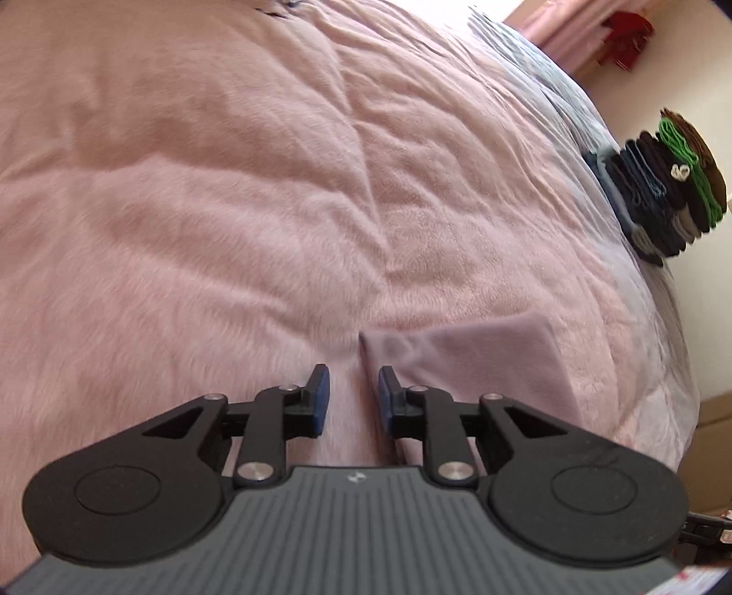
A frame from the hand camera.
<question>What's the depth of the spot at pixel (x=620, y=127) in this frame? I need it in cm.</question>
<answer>Roughly 143.5 cm from the viewpoint.</answer>
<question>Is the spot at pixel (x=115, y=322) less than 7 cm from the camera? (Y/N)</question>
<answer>N</answer>
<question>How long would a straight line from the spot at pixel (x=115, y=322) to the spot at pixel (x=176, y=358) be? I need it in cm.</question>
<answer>Roughly 3.3 cm in a straight line.</answer>
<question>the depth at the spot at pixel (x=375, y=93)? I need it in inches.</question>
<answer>Roughly 11.9 in.</answer>
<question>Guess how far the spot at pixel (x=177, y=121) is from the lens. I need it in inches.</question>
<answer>Close to 7.2 in.</answer>
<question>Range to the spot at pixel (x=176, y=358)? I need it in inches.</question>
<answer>5.0 in or so.</answer>
